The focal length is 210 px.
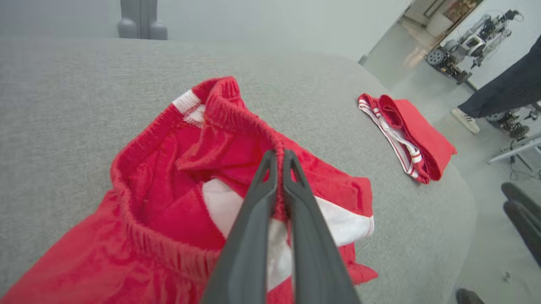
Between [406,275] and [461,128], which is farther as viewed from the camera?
[461,128]

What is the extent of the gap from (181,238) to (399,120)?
36.8cm

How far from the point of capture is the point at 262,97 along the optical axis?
27.5 cm

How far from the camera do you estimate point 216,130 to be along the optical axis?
15.3 centimetres

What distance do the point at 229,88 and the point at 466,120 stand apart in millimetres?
2821

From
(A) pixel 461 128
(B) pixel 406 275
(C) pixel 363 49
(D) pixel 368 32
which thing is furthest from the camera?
(A) pixel 461 128

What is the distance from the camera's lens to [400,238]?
0.801ft

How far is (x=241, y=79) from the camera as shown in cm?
28.3

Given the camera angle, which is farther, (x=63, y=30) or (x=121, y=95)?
(x=63, y=30)

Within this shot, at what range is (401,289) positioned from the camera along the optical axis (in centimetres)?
21.0

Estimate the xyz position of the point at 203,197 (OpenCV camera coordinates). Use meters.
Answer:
(-0.045, 0.036, 0.140)

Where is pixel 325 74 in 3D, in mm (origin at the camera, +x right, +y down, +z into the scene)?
(110, -138, 405)

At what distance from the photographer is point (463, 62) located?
261.0cm

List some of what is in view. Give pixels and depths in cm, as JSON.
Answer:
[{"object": "garment", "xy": [169, 177], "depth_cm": 16.2}]

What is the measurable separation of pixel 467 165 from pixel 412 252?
6.064ft

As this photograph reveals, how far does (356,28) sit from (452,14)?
3.610m

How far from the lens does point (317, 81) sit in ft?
1.212

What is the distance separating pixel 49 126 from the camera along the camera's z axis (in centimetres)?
15.3
